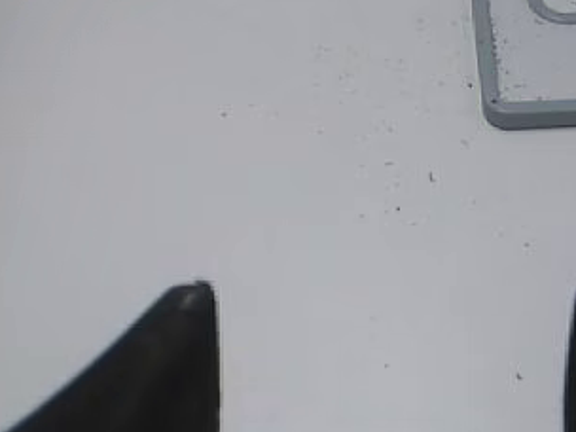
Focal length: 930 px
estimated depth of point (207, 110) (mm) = 452
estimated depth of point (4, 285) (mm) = 413
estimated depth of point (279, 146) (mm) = 433
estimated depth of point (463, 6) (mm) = 467
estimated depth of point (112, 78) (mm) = 473
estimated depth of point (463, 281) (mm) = 380
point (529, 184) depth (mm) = 401
